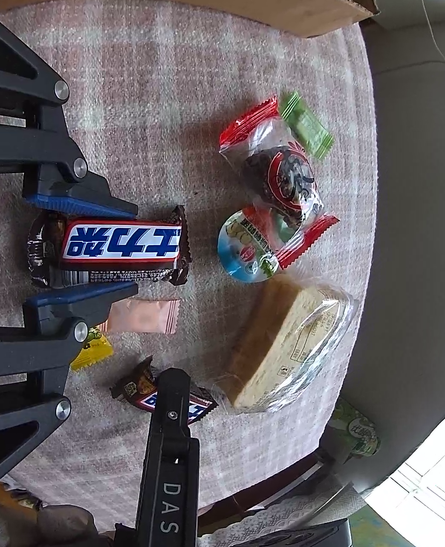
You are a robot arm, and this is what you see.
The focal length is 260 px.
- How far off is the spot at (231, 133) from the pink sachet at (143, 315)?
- Best guess: 10.8 cm.
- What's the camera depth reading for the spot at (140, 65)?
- It's about 9.6 cm away.
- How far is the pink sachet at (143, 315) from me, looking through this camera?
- The pink sachet at (143, 315) sits about 14.1 cm away.
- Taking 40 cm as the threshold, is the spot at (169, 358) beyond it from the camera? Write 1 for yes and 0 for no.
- 0
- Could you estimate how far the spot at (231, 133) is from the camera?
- I'd say 11.5 cm.
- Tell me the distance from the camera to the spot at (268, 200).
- I'd estimate 13.3 cm.
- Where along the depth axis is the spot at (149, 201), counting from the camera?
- 12.5 cm, roughly.
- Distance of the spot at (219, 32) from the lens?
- I'd estimate 10.4 cm.
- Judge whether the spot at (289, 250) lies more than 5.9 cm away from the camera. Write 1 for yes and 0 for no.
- 1
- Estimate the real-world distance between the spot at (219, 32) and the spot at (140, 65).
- I get 5.5 cm.
